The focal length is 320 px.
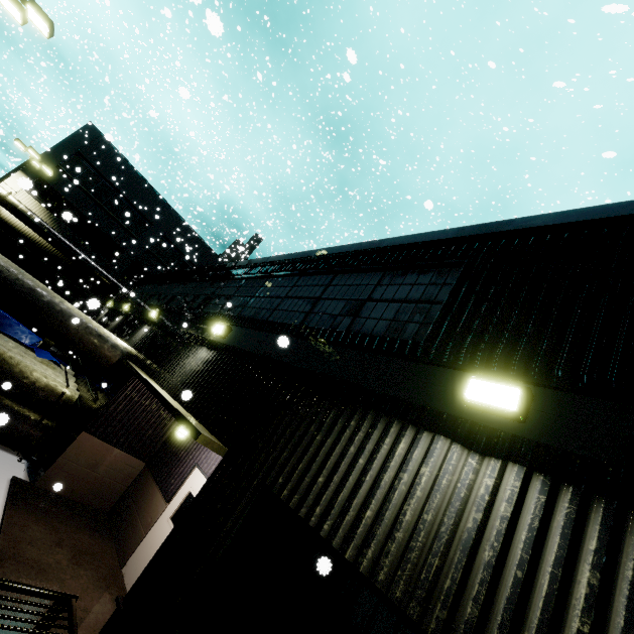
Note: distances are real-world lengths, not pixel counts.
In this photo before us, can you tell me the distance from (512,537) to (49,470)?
10.2 m

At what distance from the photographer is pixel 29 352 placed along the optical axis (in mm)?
11114

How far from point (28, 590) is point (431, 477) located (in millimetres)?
3178

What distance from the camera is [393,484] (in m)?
2.89

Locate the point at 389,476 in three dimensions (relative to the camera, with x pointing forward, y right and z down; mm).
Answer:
(2960, 664, 1462)

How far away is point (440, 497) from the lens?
260 centimetres

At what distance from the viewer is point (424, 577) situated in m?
2.32

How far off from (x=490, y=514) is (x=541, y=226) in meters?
3.21

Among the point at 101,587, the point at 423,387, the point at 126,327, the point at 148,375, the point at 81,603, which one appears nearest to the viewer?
the point at 423,387

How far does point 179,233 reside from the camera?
2921 centimetres

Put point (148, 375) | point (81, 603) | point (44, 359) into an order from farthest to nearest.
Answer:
point (44, 359)
point (148, 375)
point (81, 603)

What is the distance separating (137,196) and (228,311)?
2441 cm

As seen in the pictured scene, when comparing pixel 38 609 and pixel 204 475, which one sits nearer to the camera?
pixel 38 609

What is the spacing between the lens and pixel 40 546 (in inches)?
242

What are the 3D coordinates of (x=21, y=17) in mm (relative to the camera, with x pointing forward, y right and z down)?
(10021, -9212, -9332)

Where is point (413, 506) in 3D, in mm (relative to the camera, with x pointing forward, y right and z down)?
(2673, 800, 1571)

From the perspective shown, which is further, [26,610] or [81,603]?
[81,603]

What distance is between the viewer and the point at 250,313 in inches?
301

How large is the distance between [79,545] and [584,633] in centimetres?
895

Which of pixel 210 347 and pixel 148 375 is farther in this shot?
pixel 148 375

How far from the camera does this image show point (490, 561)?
2.17 metres

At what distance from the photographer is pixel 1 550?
18.0 ft

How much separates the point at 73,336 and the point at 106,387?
2.03m
